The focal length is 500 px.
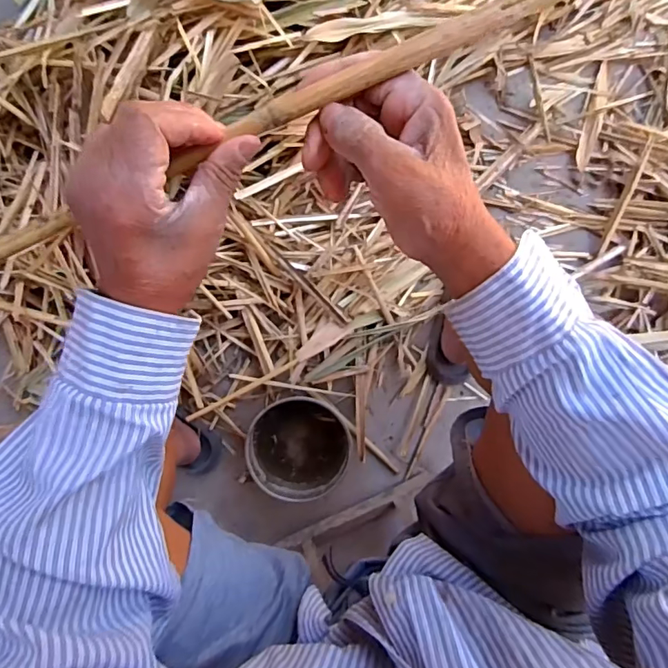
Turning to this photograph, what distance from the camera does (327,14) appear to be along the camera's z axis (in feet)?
2.263

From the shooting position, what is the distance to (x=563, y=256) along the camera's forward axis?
2.825 ft

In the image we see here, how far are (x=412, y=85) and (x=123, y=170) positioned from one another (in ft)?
0.518

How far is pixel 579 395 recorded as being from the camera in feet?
1.007

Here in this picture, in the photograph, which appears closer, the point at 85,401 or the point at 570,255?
the point at 85,401

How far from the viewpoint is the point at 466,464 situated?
495 mm

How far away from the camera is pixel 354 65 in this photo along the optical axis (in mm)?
276

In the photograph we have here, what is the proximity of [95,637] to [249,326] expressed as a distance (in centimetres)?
53.2

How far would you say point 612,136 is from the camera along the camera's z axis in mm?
856

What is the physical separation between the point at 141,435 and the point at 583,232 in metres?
0.802

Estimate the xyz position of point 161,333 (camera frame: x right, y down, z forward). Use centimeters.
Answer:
(-10.3, 0.0, 29.9)

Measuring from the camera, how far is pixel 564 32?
818 millimetres

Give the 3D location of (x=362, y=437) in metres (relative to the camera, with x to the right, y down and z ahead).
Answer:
(0.046, 0.169, 0.823)

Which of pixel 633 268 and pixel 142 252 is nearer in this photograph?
pixel 142 252

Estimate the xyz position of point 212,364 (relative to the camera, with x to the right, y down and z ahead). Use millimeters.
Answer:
(-200, 51, 822)

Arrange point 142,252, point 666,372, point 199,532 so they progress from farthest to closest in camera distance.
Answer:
point 199,532, point 666,372, point 142,252

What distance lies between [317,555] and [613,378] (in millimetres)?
649

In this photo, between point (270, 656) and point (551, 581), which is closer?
point (270, 656)

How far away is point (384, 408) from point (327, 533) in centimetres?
22.7

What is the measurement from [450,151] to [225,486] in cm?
71.5

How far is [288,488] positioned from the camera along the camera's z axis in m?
0.792

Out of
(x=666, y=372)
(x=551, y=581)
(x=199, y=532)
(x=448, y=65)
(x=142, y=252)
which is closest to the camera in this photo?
(x=142, y=252)

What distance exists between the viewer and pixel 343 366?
2.684 ft
